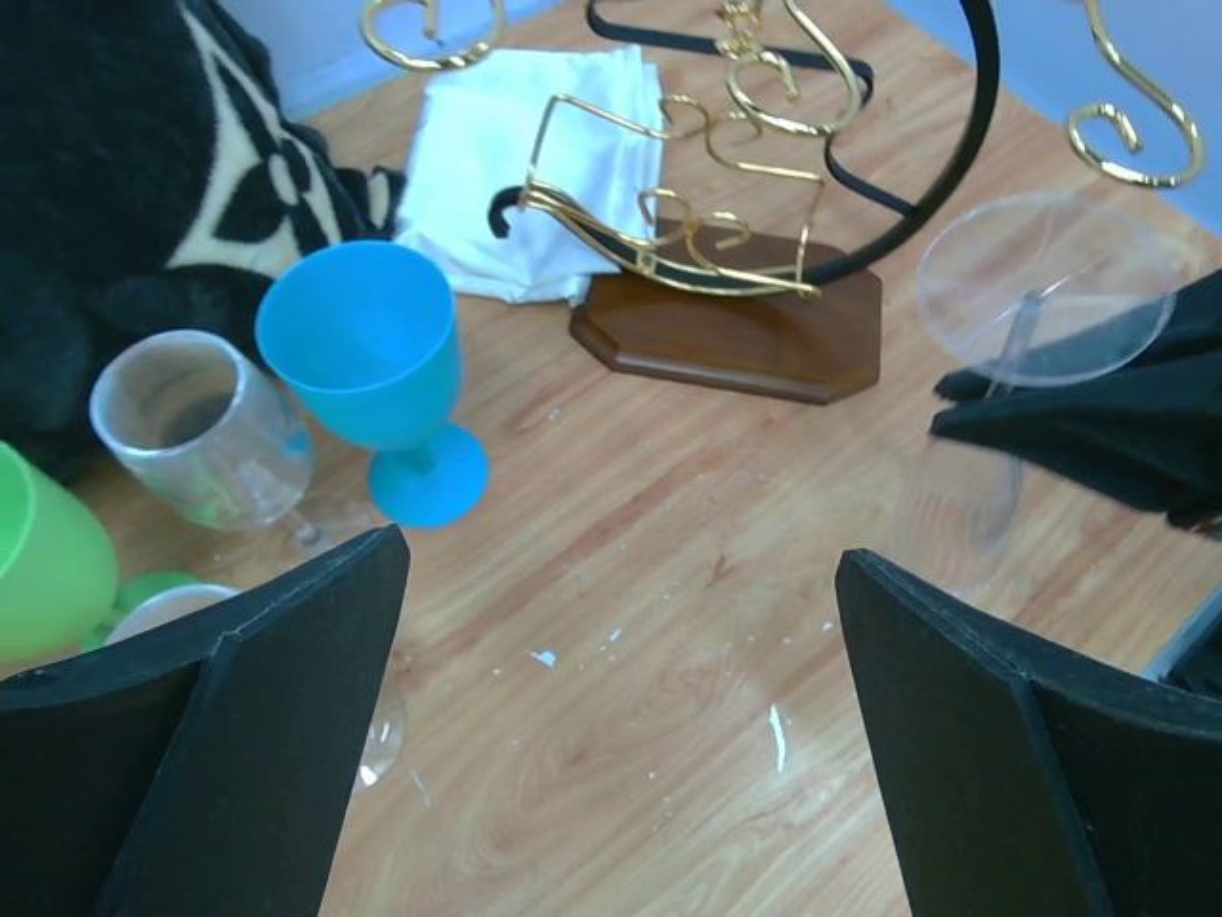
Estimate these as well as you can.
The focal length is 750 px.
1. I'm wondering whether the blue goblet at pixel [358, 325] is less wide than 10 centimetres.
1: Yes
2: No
1
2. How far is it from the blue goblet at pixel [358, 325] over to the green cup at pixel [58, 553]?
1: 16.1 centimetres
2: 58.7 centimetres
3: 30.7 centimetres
1
